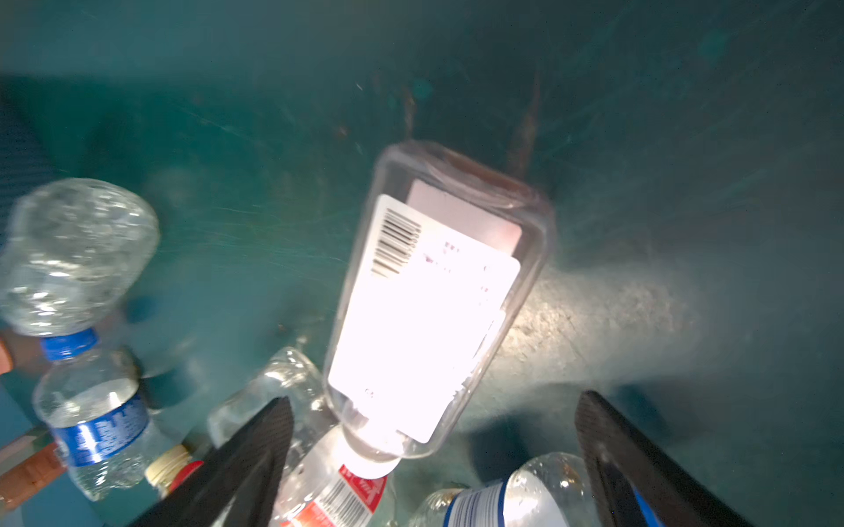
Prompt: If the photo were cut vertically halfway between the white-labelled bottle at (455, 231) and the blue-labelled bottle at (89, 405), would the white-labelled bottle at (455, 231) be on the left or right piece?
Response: right

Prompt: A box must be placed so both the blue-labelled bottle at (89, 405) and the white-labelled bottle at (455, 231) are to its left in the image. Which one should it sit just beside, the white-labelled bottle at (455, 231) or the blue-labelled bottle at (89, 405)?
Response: the white-labelled bottle

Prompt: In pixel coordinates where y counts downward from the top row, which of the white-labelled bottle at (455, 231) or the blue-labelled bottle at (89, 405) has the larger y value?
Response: the blue-labelled bottle

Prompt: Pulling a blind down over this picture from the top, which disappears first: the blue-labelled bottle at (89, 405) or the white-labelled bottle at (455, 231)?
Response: the white-labelled bottle

